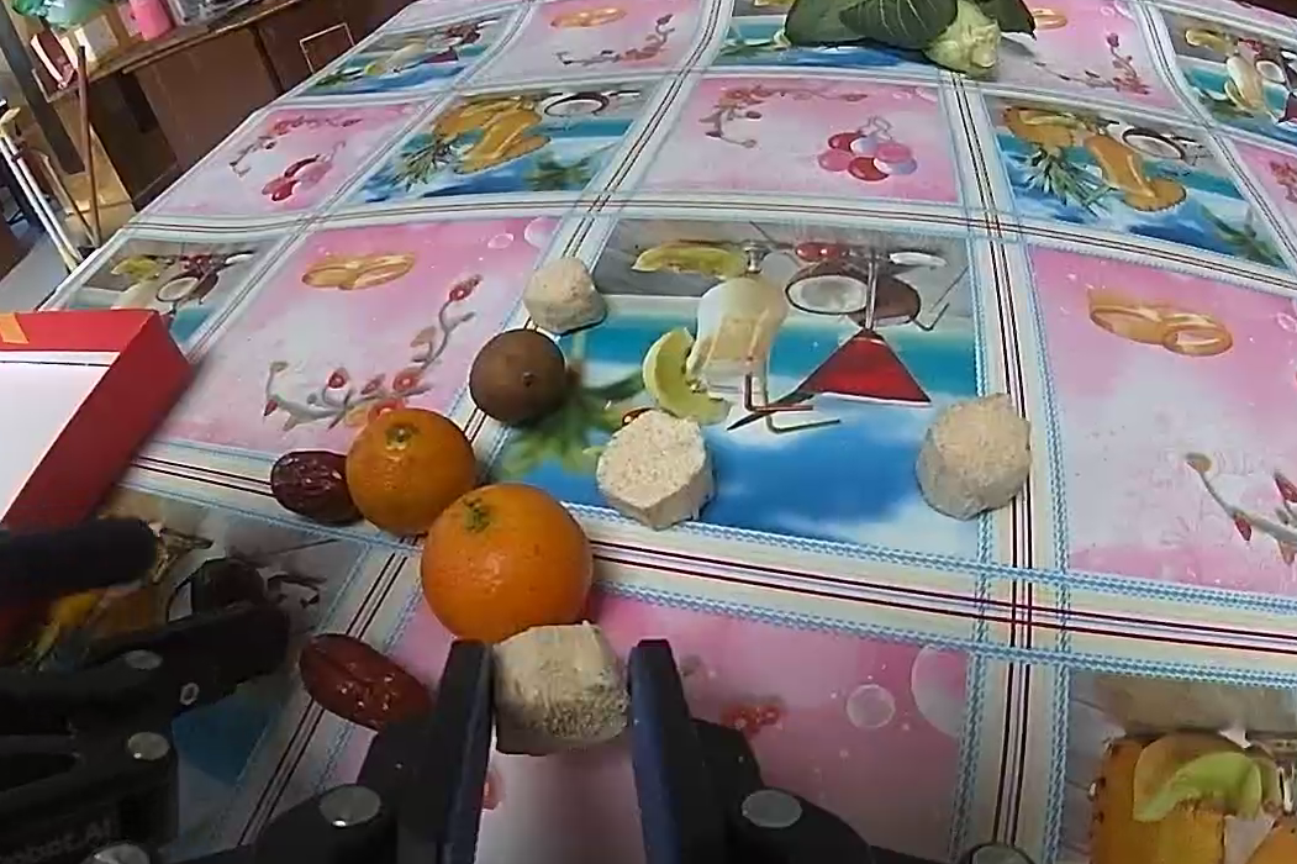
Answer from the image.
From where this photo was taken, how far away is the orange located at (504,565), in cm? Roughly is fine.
14
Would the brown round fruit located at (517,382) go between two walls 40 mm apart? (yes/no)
yes
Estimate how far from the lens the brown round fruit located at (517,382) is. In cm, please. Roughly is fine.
19
